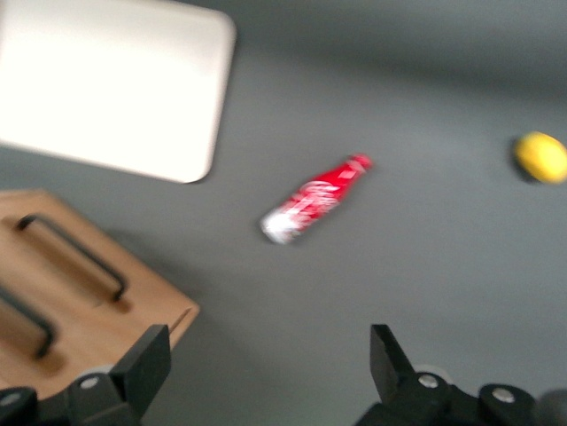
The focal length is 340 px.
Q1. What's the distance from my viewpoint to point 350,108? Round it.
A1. 0.54 m.

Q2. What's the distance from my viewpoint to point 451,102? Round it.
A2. 0.54 m.

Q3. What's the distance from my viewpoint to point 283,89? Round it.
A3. 0.54 m.

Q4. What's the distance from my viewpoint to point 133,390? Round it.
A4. 0.11 m.

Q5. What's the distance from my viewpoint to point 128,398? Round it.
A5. 0.11 m.

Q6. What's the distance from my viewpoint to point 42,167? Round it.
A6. 0.57 m.

